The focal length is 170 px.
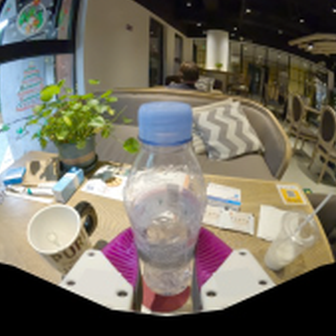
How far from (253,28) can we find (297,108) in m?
3.867

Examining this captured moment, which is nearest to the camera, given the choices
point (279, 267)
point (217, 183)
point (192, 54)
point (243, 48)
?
point (279, 267)

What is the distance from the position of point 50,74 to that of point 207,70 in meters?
3.826

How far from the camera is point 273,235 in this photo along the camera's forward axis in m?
0.326

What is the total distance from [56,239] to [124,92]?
4.792ft

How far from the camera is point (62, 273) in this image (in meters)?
0.183

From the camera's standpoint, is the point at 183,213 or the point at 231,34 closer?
the point at 183,213

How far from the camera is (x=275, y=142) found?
96.7 centimetres

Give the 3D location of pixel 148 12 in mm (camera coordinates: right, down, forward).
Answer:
(-394, -3009, 2326)

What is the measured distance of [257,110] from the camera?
3.804 feet

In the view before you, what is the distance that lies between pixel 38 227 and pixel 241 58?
20.757 feet

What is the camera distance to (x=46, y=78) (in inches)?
45.16

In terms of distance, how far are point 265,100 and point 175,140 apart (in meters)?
6.228

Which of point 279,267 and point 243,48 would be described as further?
point 243,48

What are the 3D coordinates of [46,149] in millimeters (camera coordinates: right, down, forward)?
(-890, -118, 1041)

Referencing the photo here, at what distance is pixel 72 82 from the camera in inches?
59.22

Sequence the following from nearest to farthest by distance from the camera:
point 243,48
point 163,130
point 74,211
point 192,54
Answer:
point 163,130, point 74,211, point 243,48, point 192,54

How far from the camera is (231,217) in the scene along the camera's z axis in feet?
1.257

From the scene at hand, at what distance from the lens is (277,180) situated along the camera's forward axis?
2.965 feet

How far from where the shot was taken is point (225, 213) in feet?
1.294

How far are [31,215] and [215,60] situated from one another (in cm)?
514.3

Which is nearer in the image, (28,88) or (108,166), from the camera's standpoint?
(108,166)

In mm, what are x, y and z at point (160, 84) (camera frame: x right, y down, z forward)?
(-207, -2150, 4124)
